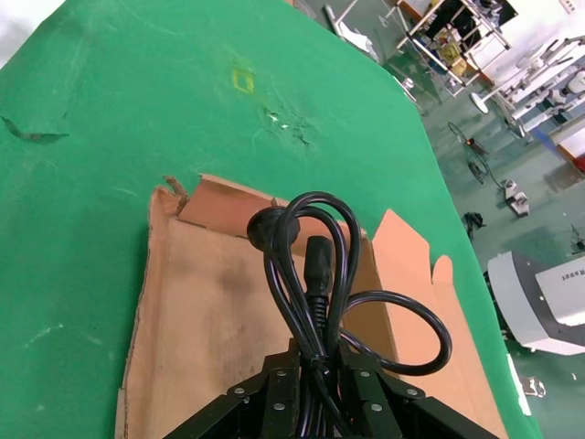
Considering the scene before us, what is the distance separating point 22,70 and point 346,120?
1.391 ft

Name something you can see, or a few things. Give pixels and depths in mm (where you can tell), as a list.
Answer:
- tray (196, 310): 267 mm
- cord (312, 264)

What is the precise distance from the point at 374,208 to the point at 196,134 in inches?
9.92

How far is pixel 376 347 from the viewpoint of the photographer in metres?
0.313

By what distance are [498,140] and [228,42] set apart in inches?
187.81

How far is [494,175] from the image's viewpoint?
3.622 m

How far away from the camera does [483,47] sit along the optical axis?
13.893ft

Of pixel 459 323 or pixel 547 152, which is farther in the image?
pixel 547 152

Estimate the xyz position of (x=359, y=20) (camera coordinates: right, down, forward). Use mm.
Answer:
(661, -2039, 3606)

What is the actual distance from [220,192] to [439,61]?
180.56 inches

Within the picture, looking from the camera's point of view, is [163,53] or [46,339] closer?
[46,339]

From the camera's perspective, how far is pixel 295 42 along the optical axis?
0.602 meters

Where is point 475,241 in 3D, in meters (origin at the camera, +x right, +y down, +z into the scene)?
(1.313, 0.148, 2.582)

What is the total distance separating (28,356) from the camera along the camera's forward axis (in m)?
0.198

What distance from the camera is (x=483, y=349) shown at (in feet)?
1.548

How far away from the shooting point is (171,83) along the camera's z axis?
37.5cm

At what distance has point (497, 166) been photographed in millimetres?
3826
